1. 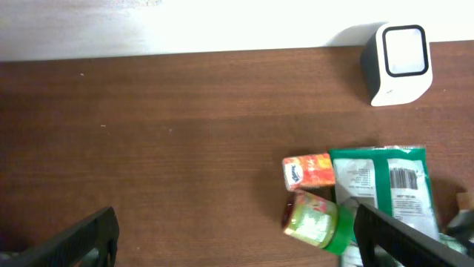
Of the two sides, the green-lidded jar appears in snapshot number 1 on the right.
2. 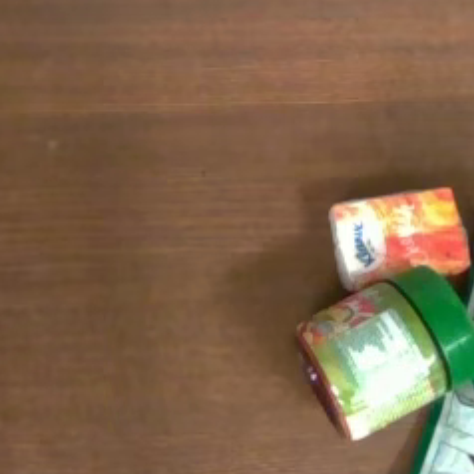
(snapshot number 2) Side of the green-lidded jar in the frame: right.
